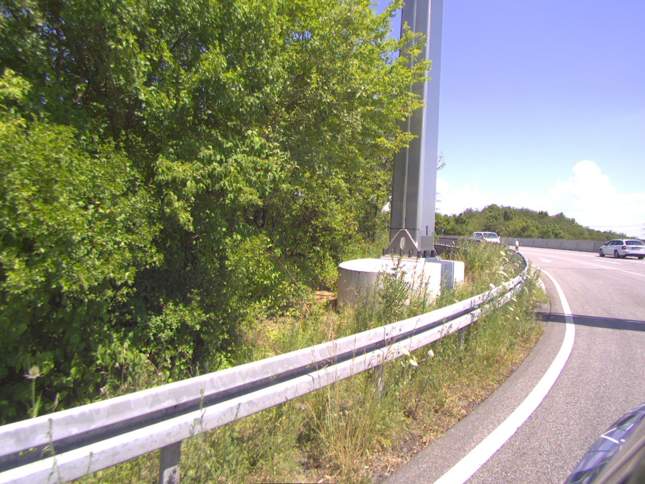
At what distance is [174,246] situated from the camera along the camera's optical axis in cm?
514

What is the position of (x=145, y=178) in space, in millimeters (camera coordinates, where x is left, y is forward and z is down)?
(1695, 3703, -589)

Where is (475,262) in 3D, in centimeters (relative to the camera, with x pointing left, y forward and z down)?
(-475, 1290, 61)

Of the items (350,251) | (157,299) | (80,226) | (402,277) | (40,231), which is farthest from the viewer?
(350,251)

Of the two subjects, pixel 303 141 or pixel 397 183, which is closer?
pixel 303 141

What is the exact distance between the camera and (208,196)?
14.8 feet

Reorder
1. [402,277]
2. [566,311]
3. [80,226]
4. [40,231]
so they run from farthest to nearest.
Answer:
[566,311]
[402,277]
[80,226]
[40,231]

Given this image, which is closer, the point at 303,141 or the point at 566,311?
the point at 303,141

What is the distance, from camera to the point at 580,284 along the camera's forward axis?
1369 centimetres

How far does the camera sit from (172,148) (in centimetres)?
410

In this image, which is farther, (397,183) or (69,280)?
(397,183)

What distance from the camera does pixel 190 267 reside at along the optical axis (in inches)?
175

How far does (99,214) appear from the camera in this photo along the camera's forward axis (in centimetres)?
312

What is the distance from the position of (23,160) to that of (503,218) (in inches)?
3438

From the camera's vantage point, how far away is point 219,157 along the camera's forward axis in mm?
4080

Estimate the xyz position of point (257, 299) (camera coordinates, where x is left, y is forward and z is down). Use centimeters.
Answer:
(115, 696, 96)

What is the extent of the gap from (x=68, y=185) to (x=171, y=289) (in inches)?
79.8

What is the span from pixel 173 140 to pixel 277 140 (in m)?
1.90

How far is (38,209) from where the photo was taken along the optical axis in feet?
8.20

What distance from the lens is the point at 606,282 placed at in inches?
563

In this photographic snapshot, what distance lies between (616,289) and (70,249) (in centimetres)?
1431

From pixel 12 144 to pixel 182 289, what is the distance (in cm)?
247

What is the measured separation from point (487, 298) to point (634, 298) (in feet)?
26.1
